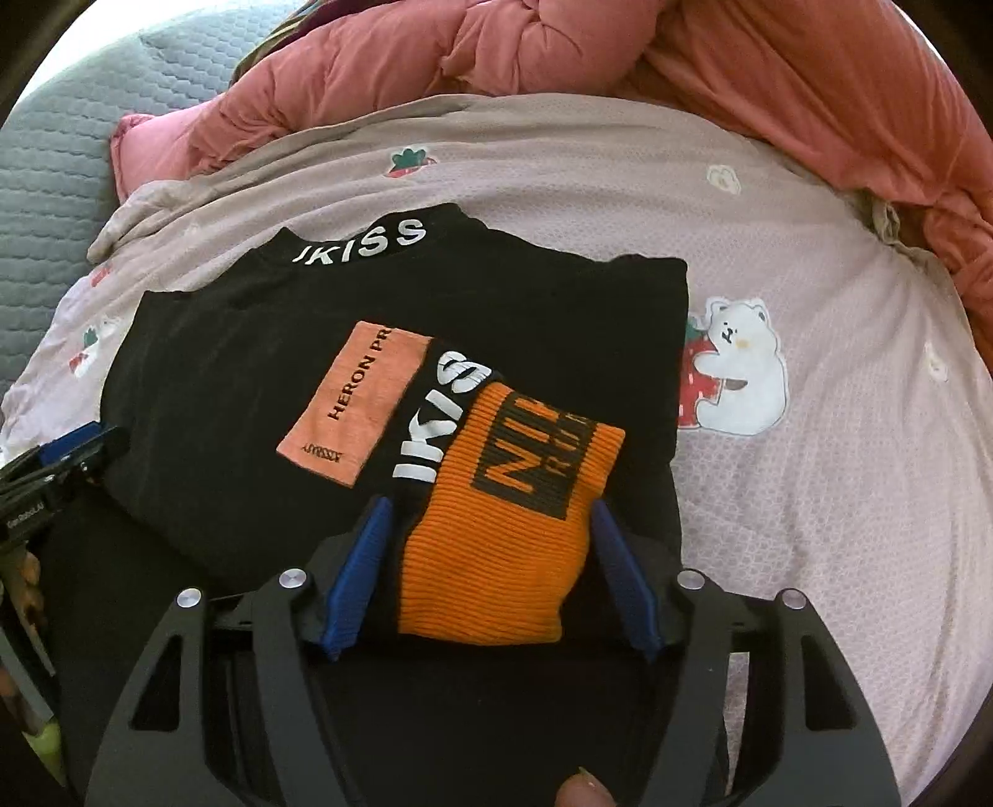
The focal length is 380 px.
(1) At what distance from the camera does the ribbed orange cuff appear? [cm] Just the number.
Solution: 10.6
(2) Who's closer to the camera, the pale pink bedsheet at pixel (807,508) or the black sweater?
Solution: pale pink bedsheet
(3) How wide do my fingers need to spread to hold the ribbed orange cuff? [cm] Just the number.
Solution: 5.0
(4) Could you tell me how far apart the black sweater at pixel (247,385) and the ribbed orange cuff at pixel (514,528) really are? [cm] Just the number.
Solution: 14.8
